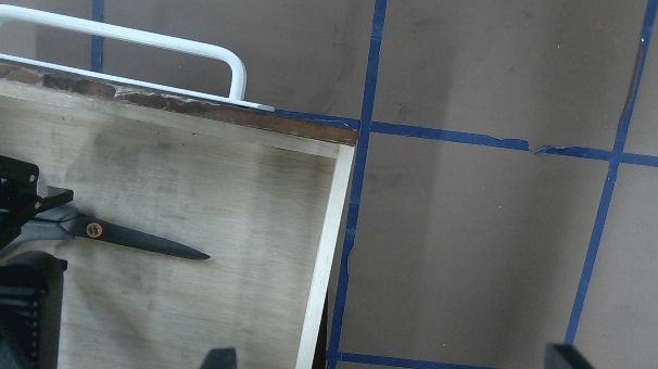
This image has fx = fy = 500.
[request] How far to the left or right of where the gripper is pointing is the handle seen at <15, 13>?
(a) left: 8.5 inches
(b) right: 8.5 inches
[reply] (a)
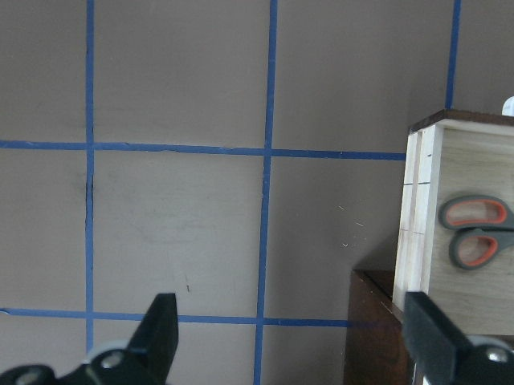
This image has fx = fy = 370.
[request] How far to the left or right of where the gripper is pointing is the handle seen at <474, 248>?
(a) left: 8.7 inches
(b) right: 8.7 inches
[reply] (b)
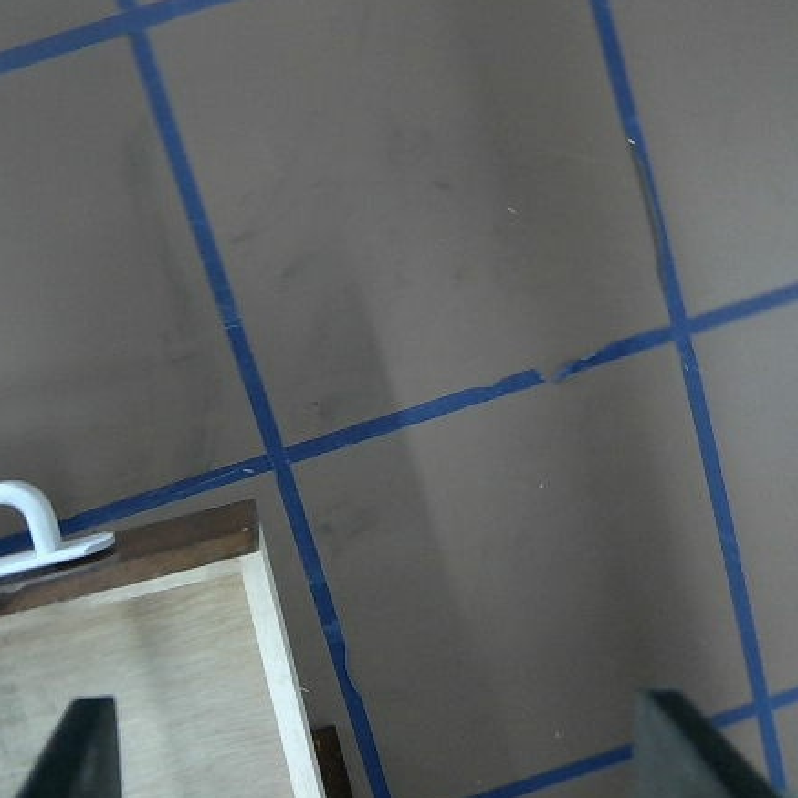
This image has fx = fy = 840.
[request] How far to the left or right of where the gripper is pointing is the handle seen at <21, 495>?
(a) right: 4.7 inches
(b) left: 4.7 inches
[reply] (b)
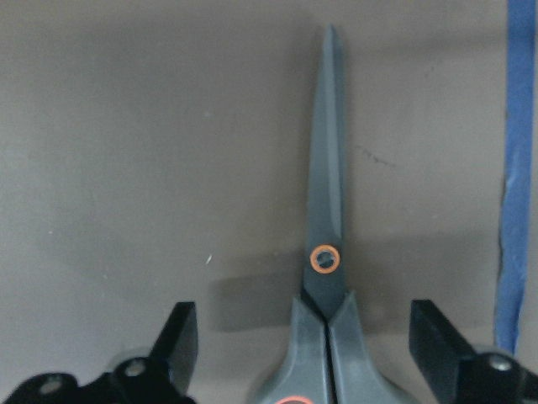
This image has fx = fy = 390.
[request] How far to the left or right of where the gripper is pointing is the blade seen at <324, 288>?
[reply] Right: 0.3 inches.
